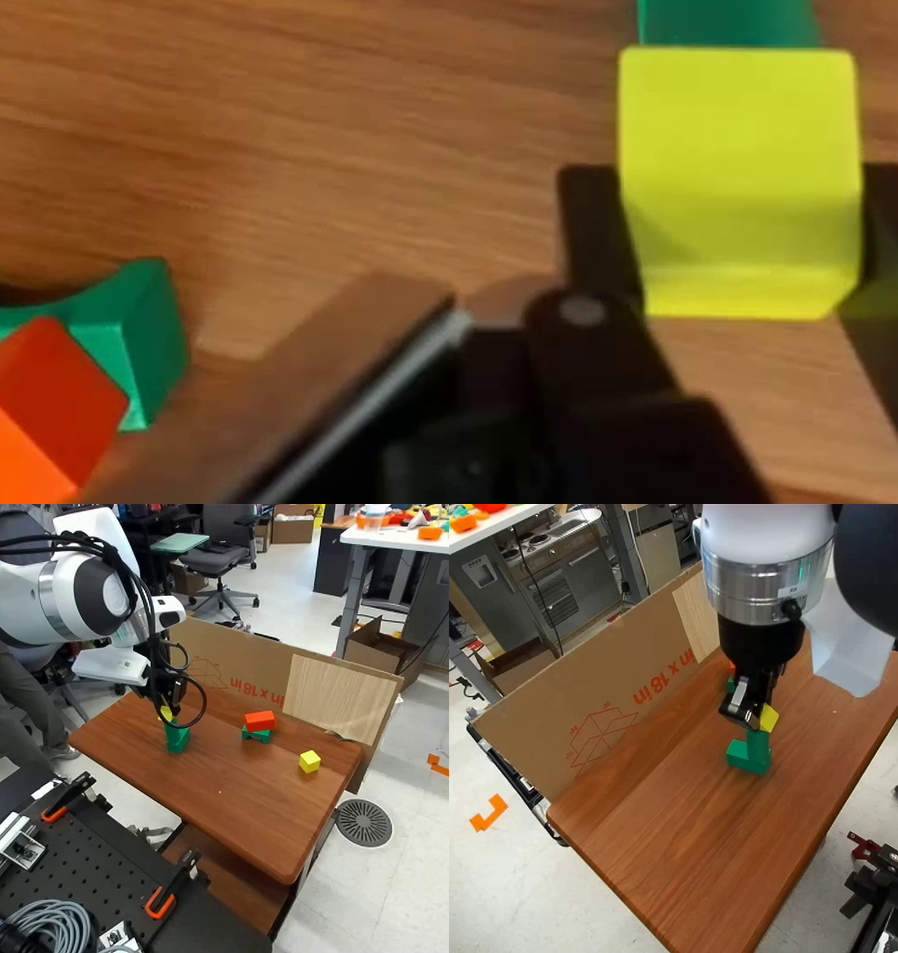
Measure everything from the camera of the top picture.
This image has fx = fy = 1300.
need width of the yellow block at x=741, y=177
3.0 centimetres
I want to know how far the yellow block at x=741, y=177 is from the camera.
16.1 centimetres
